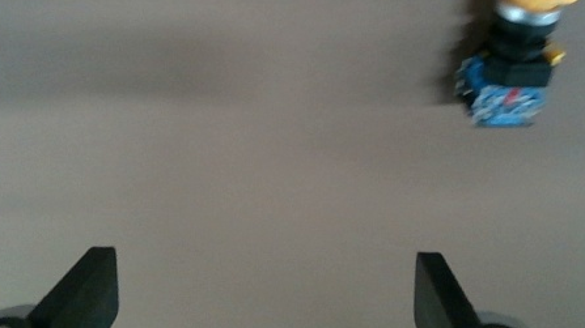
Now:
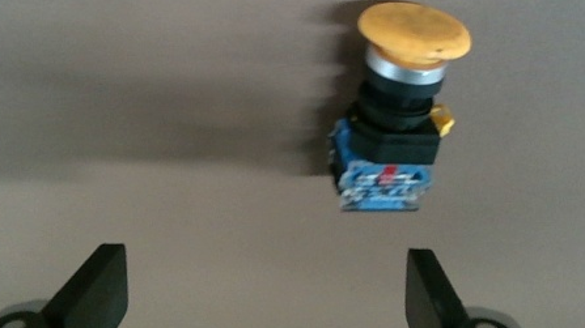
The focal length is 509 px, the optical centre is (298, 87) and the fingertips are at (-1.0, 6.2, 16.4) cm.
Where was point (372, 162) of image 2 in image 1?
[502, 86]
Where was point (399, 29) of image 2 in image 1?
out of view
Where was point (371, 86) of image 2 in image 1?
[499, 29]
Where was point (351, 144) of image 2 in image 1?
[483, 74]
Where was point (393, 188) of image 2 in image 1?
[515, 107]
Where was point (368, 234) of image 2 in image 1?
[491, 147]
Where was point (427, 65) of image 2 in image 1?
[547, 10]
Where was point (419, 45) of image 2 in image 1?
out of view
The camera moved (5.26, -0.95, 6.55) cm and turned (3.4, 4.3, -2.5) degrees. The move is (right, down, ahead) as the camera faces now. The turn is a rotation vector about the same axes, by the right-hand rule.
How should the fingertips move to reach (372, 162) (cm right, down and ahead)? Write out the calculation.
In image 1: (502, 86)
Lens distortion: small
With the camera's turn undone = (502, 86) rotated by (-3.4, -4.3, 2.5) degrees = (458, 124)
Parallax in x = 458 − 372 = 86 px
Pixels from centre = 458 − 298 = 160 px
Depth = (focal length × move right − pixels from centre × move ahead) / parallax = (509 × 5.26 − 160 × 6.55) / 86 = (2677.34 − 1048) / 86 = 1629.34 / 86 = 18.9 cm
Right of the camera = (x − centre x) × depth / focal length = (372 − 298) × 18.9 / 509 = 2.7 cm
Down from the camera = (y − centre y) × depth / focal length = (162 − 87) × 18.9 / 509 = 2.8 cm
Offset = (right, down, depth) − fingertips = (2.7, 2.8, 18.9) − (-1.0, 6.2, 16.4) = (3.7, -3.4, 2.5) cm
Would closing now pinch that exact spot? no
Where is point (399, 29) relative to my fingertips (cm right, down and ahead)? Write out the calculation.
In image 1: out of view, so can't triangulate
Depth by eye ≈ 17.2 cm
Right of the camera = (x − centre x) × depth / focal length = (399 − 298) × 17.2 / 509 = 3.4 cm
Down from the camera = (y − centre y) × depth / focal length = (29 − 87) × 17.2 / 509 = -2.0 cm
Offset = (right, down, depth) − fingertips = (3.4, -2.0, 17.2) − (-1.0, 6.2, 16.4) = (4.4, -8.2, 0.8) cm
Would closing now pinch that exact spot? no
